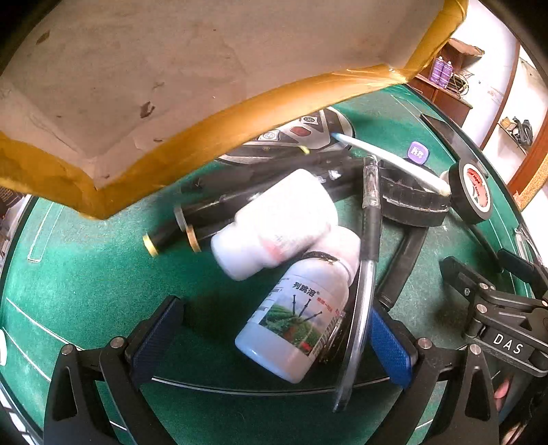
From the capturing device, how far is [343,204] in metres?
0.152

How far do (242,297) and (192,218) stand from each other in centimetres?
5.6

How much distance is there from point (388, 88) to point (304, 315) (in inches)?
22.10

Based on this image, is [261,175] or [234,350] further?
[261,175]

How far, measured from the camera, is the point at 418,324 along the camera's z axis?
0.335ft

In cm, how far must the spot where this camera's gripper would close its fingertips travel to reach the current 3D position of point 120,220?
13.6

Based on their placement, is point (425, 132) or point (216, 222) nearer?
point (216, 222)

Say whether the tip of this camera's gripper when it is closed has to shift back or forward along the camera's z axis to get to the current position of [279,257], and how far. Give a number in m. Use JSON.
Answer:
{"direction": "back", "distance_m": 0.029}

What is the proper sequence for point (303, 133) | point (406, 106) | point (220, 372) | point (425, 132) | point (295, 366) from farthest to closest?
point (406, 106)
point (425, 132)
point (303, 133)
point (220, 372)
point (295, 366)

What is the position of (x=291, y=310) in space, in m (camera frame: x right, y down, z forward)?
(0.008, 0.029, 0.078)

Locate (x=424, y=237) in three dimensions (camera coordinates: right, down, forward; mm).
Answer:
(111, 1, 122)

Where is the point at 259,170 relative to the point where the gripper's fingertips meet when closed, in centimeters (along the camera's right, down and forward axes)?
(-0.8, -8.1, 1.3)

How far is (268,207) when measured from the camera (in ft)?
0.345

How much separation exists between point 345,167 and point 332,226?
0.169ft

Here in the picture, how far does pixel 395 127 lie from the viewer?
234 millimetres

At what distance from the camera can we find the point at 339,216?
0.145 meters

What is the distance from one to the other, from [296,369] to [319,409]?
4.5cm

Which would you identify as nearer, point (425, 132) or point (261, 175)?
point (261, 175)

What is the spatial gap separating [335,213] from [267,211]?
0.038m

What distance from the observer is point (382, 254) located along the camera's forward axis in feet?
0.424

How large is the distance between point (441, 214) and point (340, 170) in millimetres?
77

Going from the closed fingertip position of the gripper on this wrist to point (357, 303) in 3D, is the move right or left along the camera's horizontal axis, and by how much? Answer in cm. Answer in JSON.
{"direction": "right", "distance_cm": 4.1}

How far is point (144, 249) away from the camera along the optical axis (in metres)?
0.131

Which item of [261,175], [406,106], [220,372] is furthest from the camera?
[406,106]

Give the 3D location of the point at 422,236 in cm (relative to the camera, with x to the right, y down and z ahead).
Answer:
(10.8, 0.0, 12.1)

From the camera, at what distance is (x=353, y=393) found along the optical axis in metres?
0.084

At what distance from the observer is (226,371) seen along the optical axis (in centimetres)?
9.3
